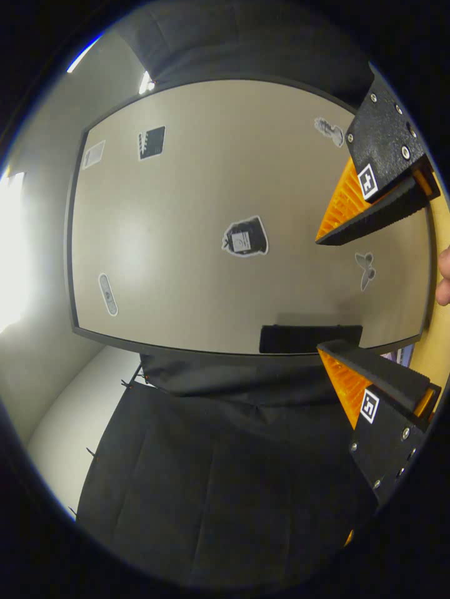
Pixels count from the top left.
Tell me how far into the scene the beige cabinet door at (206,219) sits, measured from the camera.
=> 20.4cm.
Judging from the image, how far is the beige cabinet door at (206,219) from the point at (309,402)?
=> 91.6cm.
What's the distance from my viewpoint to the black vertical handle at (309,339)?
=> 19.7cm.
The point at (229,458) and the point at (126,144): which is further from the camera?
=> The point at (229,458).
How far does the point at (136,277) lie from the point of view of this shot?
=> 23.1cm.
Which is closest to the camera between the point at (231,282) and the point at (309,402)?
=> The point at (231,282).
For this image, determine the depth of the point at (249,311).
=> 22.7cm.
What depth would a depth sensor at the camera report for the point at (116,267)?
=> 23.1cm.
